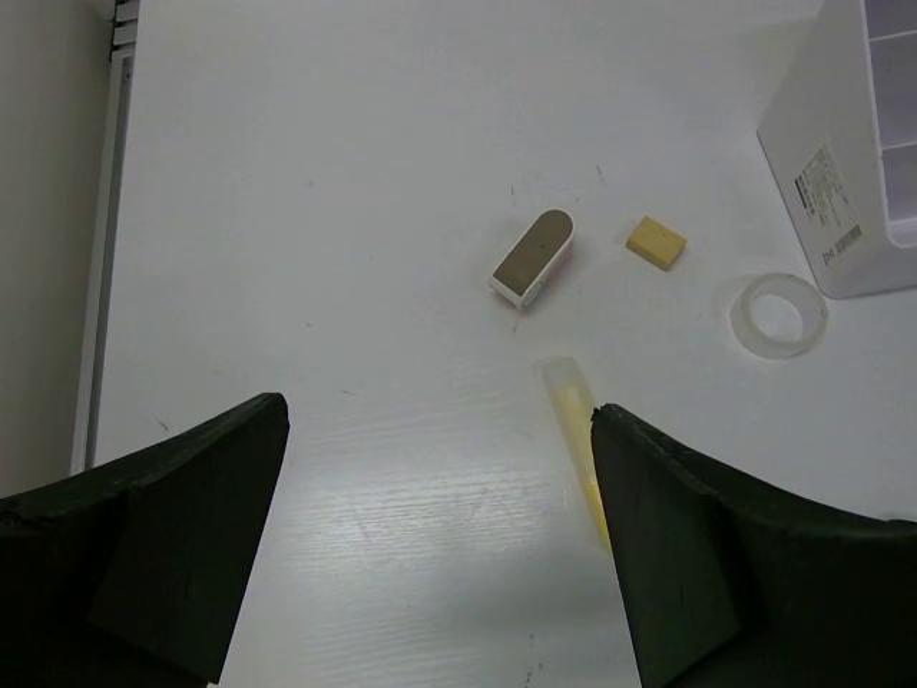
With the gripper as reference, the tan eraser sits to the right.
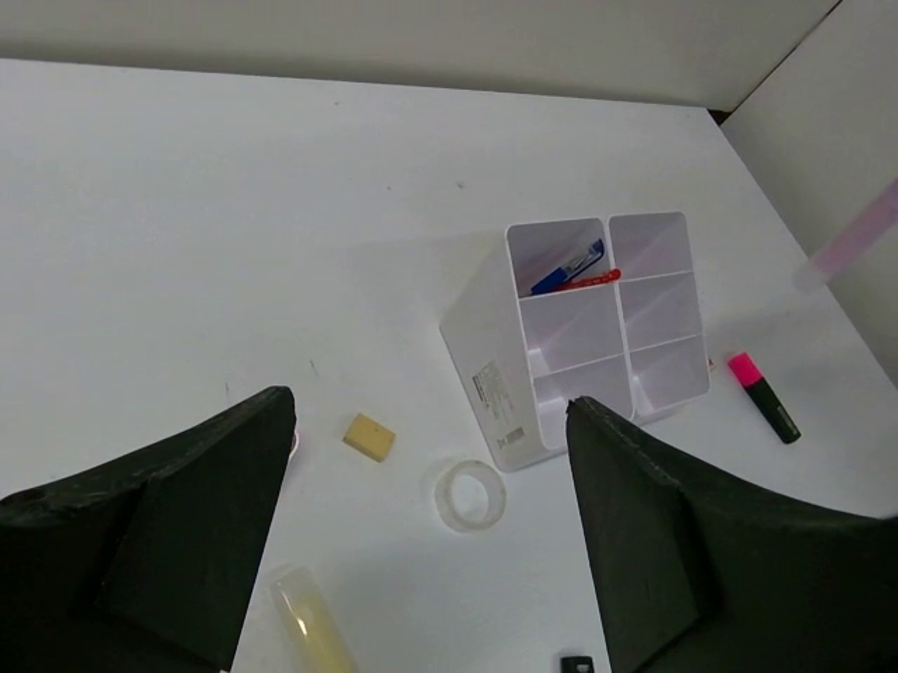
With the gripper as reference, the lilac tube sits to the right.
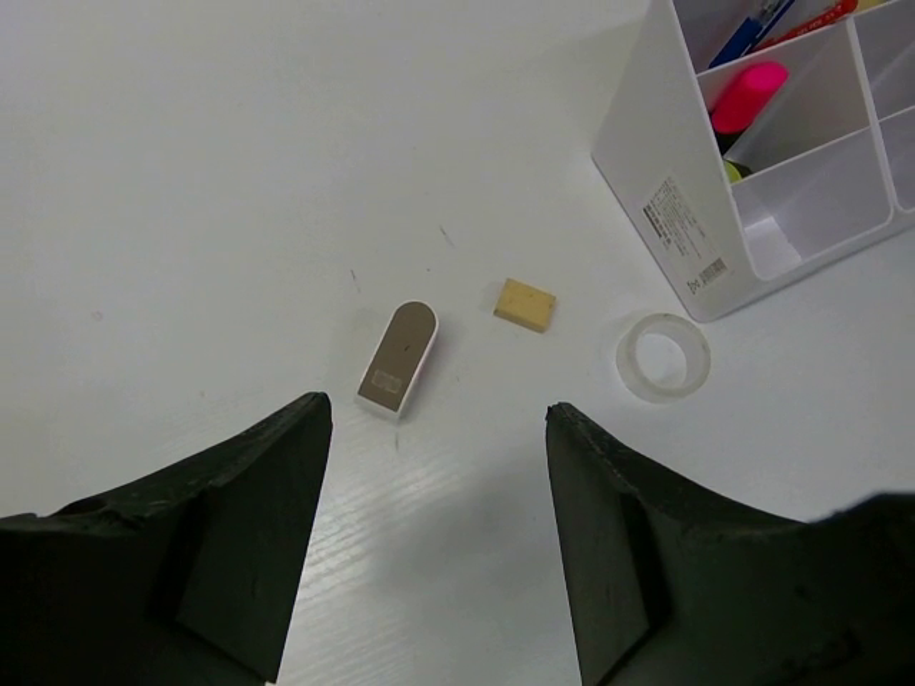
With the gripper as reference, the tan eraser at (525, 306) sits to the right.
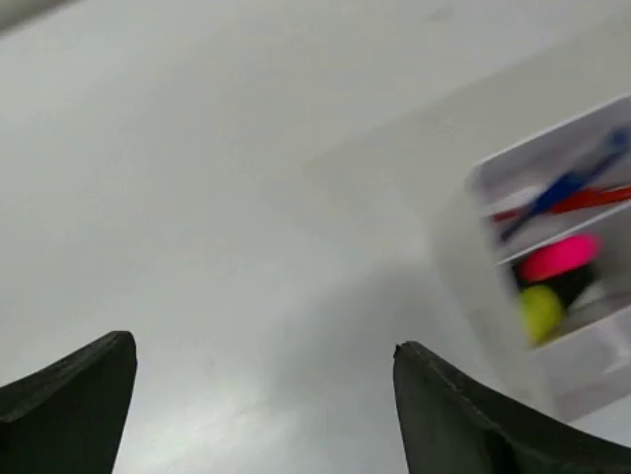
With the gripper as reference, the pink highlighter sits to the right.
